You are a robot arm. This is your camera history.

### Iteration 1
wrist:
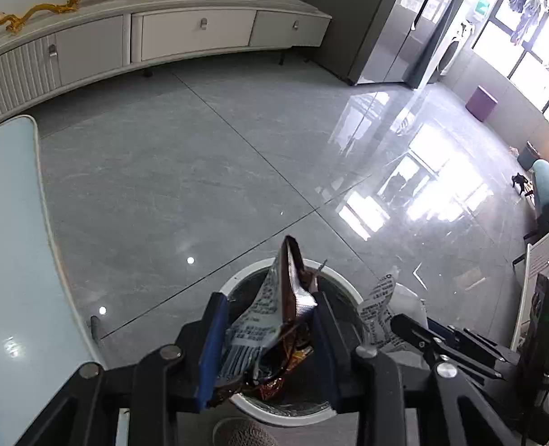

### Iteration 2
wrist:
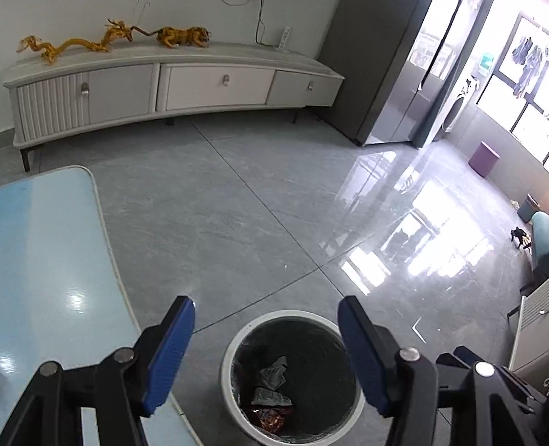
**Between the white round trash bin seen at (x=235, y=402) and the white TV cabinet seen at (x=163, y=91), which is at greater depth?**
The white TV cabinet

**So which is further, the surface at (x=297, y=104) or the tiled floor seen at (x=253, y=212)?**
The surface at (x=297, y=104)

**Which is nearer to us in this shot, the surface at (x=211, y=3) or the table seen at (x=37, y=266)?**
The table seen at (x=37, y=266)

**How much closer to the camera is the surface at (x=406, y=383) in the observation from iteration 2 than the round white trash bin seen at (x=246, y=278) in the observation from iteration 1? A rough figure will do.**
0.33 meters

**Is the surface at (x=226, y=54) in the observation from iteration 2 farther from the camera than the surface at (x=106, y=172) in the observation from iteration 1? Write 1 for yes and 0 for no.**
1

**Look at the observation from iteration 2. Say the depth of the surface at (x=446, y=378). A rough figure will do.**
About 0.06 meters

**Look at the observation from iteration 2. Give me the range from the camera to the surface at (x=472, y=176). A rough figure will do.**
About 2.53 meters

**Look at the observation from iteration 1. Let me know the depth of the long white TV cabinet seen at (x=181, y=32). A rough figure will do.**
About 0.91 meters

